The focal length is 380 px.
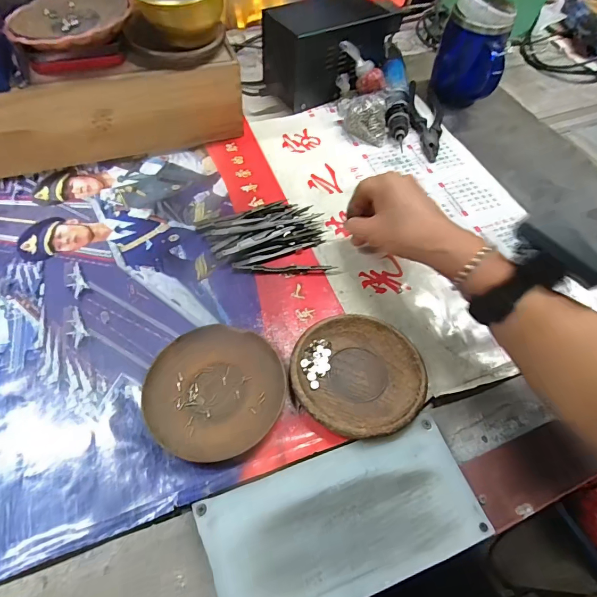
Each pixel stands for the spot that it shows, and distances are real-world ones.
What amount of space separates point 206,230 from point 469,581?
457 mm

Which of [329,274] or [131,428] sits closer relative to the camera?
[131,428]

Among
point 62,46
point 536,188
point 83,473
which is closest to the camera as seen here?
point 83,473

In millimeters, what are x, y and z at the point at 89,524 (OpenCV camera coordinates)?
(-150, 162, 275)

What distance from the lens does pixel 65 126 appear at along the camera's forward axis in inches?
17.23

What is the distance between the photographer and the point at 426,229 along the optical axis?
0.323 metres

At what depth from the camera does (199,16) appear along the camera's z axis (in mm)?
420

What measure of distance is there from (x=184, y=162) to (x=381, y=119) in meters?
0.270

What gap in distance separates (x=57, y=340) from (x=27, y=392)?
5.0cm

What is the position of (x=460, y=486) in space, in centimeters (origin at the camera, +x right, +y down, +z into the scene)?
(12.5, 14.5, 29.5)

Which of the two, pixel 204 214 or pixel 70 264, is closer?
pixel 70 264

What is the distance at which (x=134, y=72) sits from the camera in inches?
16.45

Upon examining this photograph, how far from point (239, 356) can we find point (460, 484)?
205 millimetres

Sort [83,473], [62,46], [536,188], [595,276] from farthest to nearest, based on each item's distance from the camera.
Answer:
[536,188] → [62,46] → [83,473] → [595,276]

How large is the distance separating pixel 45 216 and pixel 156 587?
37.9cm

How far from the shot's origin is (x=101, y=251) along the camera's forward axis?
16.08 inches

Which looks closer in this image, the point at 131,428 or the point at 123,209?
the point at 131,428

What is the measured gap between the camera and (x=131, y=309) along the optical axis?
374mm

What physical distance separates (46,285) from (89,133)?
19.5 centimetres

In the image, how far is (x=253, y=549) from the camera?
0.871ft

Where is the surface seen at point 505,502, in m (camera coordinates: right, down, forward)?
(0.159, 0.157, 0.295)

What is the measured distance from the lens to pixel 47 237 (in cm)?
41.1

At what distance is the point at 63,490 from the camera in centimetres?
28.5
